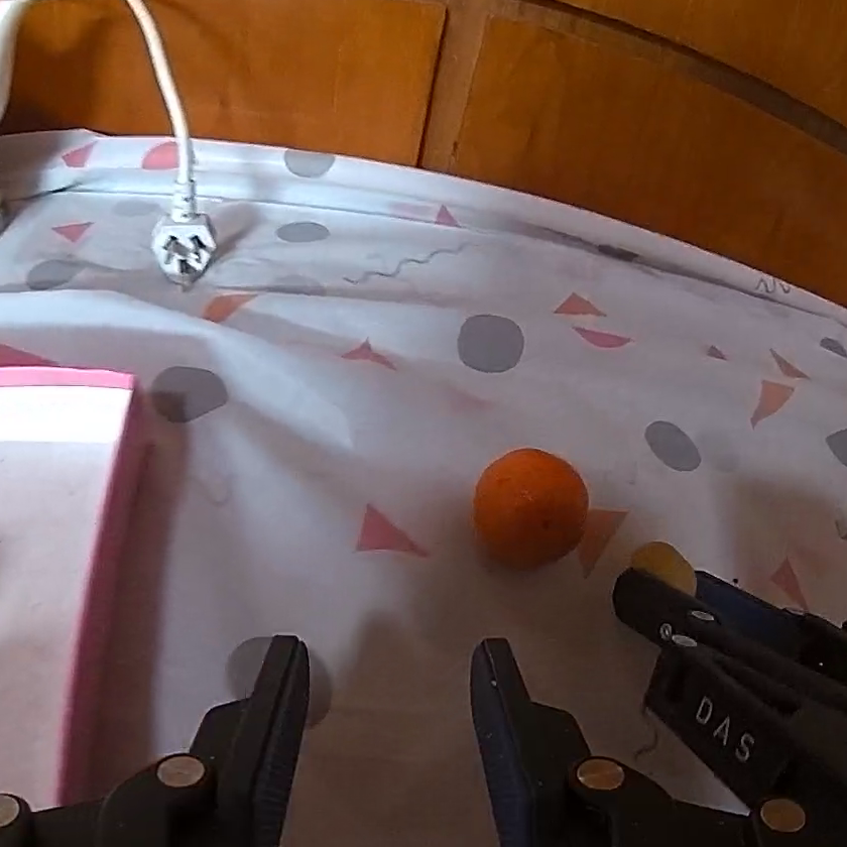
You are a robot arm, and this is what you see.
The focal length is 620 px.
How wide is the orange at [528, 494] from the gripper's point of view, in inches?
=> about 1.5 inches
